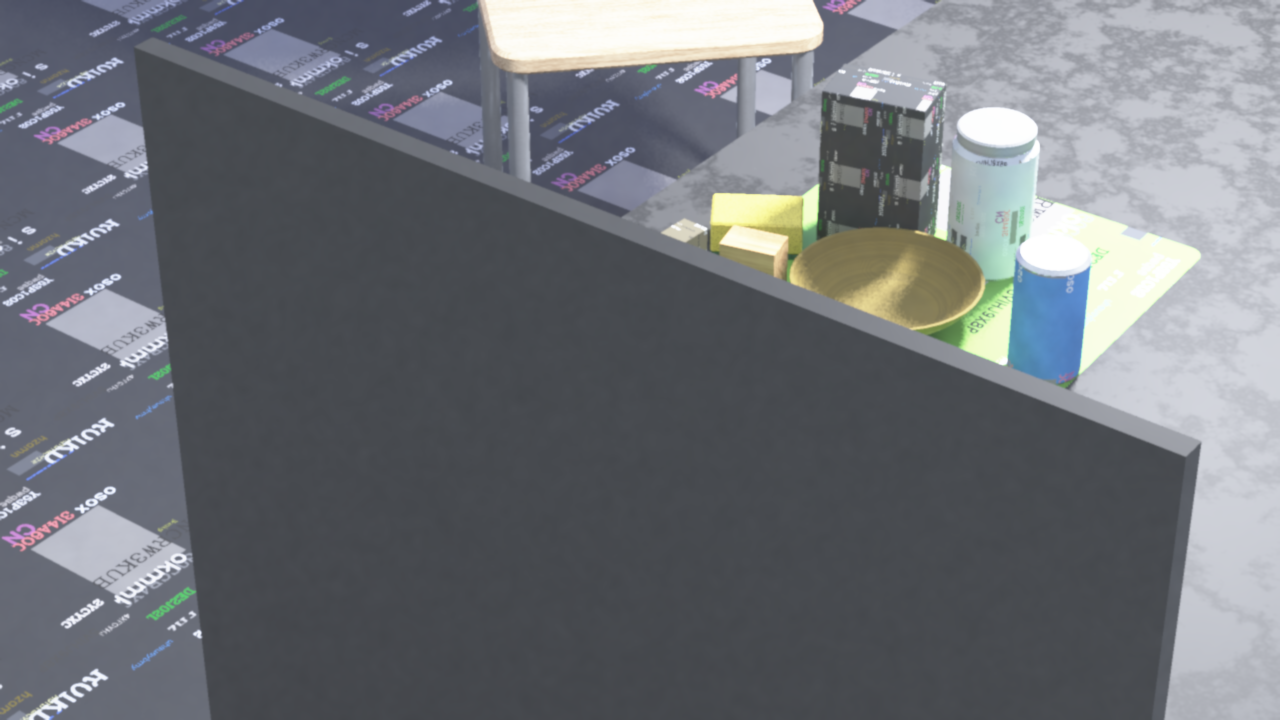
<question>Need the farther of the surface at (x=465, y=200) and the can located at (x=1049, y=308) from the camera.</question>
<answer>the can located at (x=1049, y=308)</answer>
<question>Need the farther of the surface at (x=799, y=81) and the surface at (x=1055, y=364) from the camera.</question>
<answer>the surface at (x=799, y=81)</answer>
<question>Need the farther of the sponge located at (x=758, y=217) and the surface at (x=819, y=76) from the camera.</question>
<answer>the surface at (x=819, y=76)</answer>
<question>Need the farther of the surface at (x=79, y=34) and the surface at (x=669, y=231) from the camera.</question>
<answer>the surface at (x=79, y=34)</answer>
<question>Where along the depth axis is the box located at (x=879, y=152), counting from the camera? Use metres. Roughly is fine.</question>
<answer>2.6 metres</answer>
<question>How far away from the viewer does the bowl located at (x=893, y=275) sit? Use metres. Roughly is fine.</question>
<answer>2.6 metres</answer>
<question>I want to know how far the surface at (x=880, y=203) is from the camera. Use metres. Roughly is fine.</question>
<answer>2.6 metres</answer>
